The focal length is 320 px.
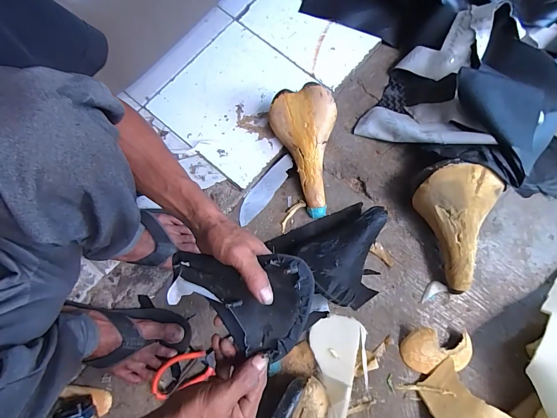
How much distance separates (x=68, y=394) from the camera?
571mm

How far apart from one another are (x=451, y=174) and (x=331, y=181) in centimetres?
22.3

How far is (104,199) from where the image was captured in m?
0.29

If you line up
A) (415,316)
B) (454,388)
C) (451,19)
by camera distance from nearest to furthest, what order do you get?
(454,388) → (415,316) → (451,19)

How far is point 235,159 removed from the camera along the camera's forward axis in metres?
0.67

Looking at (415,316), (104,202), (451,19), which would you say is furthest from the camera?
(451,19)

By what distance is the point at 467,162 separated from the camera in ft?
1.87

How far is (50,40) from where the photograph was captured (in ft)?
0.92

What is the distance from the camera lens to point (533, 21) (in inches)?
26.76

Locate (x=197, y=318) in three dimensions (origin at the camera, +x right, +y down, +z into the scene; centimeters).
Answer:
(-15.4, 20.7, 60.7)

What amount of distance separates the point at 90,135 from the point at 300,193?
456 millimetres

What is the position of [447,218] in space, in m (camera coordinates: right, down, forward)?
(0.305, 0.017, 0.579)

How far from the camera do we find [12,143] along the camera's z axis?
20.7 cm

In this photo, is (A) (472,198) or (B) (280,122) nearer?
(A) (472,198)

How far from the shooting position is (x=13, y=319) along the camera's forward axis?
37.5 cm

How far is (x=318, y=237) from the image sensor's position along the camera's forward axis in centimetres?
61.1

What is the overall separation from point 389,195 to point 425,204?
86 millimetres

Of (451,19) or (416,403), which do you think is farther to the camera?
(451,19)

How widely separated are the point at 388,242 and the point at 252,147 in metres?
0.34

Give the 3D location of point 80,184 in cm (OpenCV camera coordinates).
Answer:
(-15.4, -1.9, 24.9)

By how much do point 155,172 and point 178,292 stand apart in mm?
155

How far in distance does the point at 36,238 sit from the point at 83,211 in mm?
64
